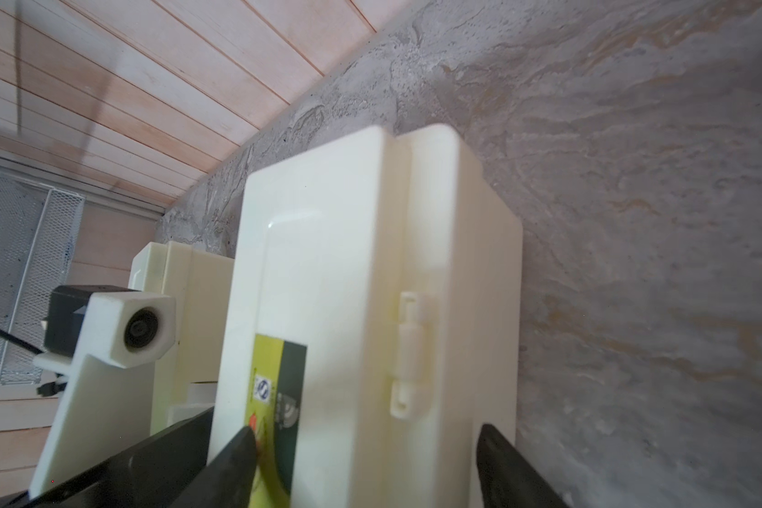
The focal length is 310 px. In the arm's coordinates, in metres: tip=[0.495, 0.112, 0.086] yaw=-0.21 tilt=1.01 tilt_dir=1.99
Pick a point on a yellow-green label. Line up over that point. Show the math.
Yellow-green label: at (279, 357)
Where the gripper would land: (475, 418)
Gap right in the image ≈ -0.017 m
Gap up in the image ≈ 0.024 m
Image right, in the arm's axes = (cos(yaw), sin(yaw)) = (cos(-0.21), sin(-0.21)) = (0.978, -0.208)
Image up, in the arm's axes = (-sin(yaw), cos(yaw)) = (0.208, 0.978)
Move = gap right × image right + gap up × image up = -0.017 × (0.978, -0.208) + 0.024 × (0.208, 0.978) = (-0.012, 0.027) m
New position = tip + move = (0.495, 0.112) + (-0.012, 0.027) = (0.483, 0.139) m
Length of the move = √((-0.012)² + 0.027²) = 0.030 m
Lined up already (within 0.02 m)? 0.030 ≥ 0.02, so no
